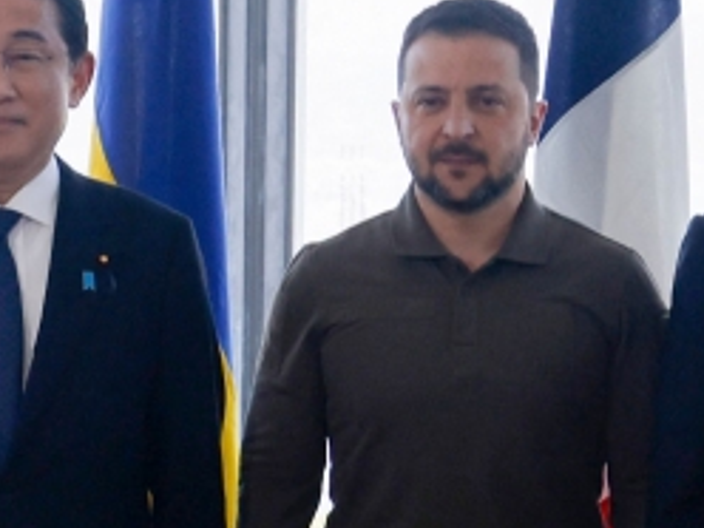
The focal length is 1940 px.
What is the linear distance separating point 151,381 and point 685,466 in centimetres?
66

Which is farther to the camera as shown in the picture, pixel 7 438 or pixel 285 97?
pixel 285 97

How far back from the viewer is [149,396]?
2.41m

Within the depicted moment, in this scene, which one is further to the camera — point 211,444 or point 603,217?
point 603,217

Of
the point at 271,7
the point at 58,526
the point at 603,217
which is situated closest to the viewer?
the point at 58,526

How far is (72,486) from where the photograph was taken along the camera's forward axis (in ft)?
7.67

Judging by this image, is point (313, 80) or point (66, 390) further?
point (313, 80)

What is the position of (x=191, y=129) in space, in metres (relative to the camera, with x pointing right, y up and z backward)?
(-0.28, 0.24, -3.44)

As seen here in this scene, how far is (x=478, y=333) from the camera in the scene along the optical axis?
2453 millimetres

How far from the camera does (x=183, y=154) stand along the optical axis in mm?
3430

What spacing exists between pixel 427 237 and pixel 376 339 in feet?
0.50

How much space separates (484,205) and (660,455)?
396 millimetres

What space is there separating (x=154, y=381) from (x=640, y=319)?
62cm

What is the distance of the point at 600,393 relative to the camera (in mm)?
2478

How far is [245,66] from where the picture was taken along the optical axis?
5.71 meters

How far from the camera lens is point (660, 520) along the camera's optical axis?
2.35 metres

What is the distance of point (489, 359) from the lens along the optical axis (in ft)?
8.01

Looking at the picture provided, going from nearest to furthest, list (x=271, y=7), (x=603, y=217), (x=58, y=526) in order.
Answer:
(x=58, y=526)
(x=603, y=217)
(x=271, y=7)

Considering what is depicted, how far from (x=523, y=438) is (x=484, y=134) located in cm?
39

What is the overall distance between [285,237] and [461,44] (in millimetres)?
3322

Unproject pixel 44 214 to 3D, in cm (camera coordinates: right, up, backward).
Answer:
(-39, 6, -244)

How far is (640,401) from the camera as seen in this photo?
8.06 ft

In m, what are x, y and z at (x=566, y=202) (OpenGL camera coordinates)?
(0.37, 0.10, -3.37)
